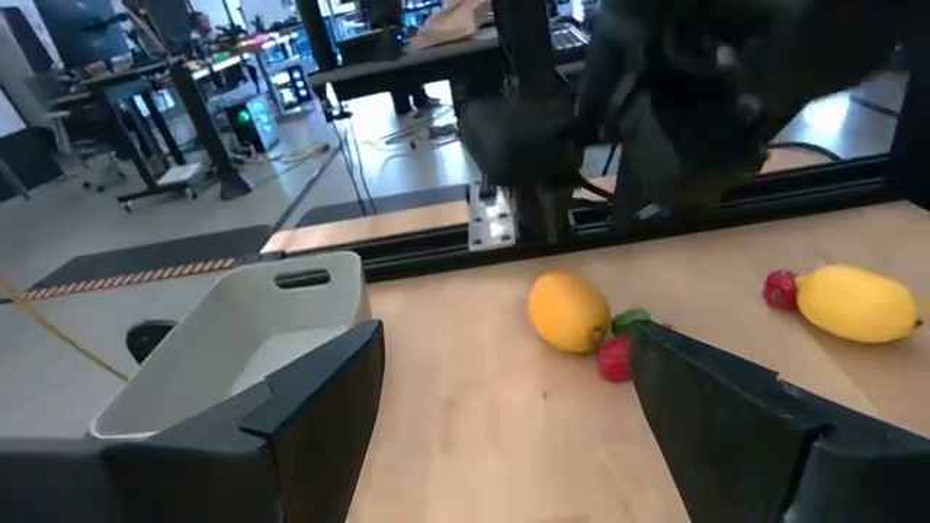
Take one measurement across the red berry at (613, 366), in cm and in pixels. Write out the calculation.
Actual size ≈ 3.0 cm
Edge pixels: (613, 339), (613, 381)
Apparent size = 381 - 339 = 42 px
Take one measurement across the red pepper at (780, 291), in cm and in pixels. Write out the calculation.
Actual size ≈ 3.0 cm
Edge pixels: (780, 270), (780, 308)
Apparent size = 308 - 270 = 38 px
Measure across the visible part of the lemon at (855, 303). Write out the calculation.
Actual size ≈ 4.8 cm
Edge pixels: (847, 337), (864, 269)
Apparent size = √((864 - 847)² + (337 - 269)²) = 70 px
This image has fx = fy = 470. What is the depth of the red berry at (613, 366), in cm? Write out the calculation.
Depth = focal length · actual size / apparent size = 470 · 3.0 / 42 = 33.6 cm
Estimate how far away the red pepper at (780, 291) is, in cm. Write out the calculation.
Depth = focal length · actual size / apparent size = 470 · 3.0 / 38 = 37.1 cm
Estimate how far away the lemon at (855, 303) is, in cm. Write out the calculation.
Depth = focal length · actual size / apparent size = 470 · 4.8 / 70 = 32.2 cm
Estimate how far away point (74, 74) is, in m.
3.733
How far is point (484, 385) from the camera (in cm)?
36.8
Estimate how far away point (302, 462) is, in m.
0.065
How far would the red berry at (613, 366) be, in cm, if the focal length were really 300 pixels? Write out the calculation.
Depth = focal length · actual size / apparent size = 300 · 3.0 / 42 = 21.4 cm
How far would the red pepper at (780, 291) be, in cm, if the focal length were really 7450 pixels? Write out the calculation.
Depth = focal length · actual size / apparent size = 7450 · 3.0 / 38 = 588.2 cm
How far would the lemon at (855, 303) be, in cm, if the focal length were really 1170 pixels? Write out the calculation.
Depth = focal length · actual size / apparent size = 1170 · 4.8 / 70 = 80.2 cm
